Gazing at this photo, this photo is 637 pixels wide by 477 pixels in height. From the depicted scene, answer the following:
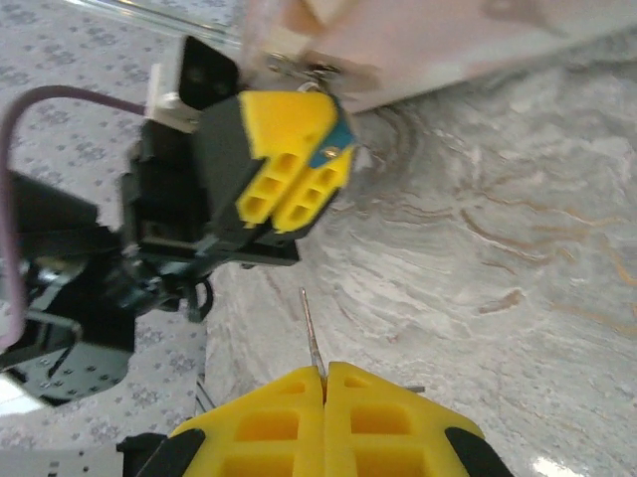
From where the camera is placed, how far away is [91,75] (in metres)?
0.726

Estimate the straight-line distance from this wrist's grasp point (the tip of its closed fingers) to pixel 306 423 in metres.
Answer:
0.028

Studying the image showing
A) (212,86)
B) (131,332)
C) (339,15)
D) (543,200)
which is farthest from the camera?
(131,332)

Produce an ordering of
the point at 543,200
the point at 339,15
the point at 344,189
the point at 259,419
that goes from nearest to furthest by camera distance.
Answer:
the point at 259,419, the point at 339,15, the point at 543,200, the point at 344,189

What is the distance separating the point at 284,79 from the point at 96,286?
0.523 feet

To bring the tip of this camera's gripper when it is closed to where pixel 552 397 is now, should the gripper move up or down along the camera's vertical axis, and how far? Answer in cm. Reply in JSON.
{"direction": "down", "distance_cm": 2.6}

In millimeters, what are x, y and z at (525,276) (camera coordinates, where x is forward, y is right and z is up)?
(161, 85, -16)

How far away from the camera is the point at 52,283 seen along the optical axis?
0.667 ft

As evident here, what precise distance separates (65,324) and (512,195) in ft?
0.790

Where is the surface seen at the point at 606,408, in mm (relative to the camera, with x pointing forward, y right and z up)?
(130, 97, -58)

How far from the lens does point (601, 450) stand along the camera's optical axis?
13.1 centimetres

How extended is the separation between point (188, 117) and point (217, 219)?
0.079 m

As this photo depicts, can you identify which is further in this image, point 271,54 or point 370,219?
point 370,219

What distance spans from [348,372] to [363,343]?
0.611 feet

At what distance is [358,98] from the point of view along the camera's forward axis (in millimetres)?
212

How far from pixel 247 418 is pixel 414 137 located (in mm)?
199

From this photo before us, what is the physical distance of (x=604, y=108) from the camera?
138mm

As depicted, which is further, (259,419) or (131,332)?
(131,332)

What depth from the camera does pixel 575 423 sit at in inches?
5.47

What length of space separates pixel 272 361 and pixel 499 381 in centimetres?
28.9

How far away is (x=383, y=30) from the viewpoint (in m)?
0.134

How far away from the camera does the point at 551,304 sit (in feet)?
0.492

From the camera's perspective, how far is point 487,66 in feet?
0.525

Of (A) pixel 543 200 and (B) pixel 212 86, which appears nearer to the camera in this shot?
(A) pixel 543 200

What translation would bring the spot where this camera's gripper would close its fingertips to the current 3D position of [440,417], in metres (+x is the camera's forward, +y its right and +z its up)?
(-0.027, 0.020, 0.005)

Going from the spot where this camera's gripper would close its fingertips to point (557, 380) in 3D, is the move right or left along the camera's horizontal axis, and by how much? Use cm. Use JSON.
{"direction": "right", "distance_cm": 8.9}

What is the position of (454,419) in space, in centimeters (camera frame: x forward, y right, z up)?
(6.6, 2.3, -3.1)
